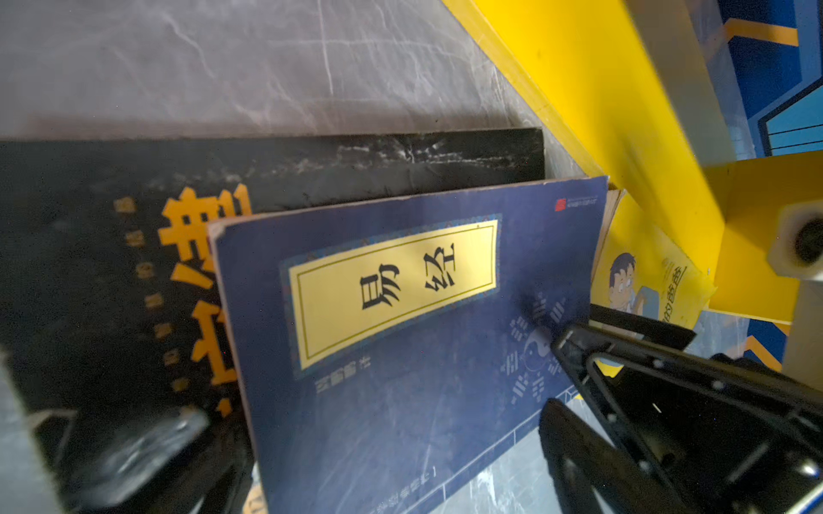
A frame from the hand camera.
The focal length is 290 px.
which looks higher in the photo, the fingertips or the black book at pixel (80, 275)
the black book at pixel (80, 275)
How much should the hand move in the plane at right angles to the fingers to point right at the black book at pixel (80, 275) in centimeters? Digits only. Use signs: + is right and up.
[-7.6, 5.2]
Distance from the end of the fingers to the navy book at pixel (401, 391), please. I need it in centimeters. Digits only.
1.7
